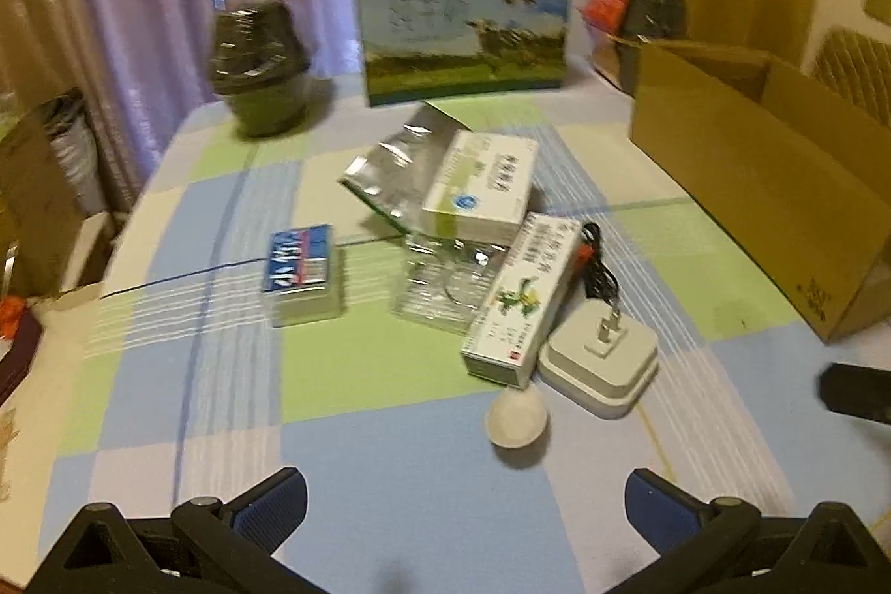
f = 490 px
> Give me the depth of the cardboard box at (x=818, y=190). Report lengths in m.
Approx. 0.279 m.
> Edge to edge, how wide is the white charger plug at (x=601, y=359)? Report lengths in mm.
Approx. 65 mm.
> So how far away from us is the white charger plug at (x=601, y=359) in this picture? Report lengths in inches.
Approx. 11.0 in.
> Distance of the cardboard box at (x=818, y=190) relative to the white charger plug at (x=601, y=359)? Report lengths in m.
Approx. 0.221 m.
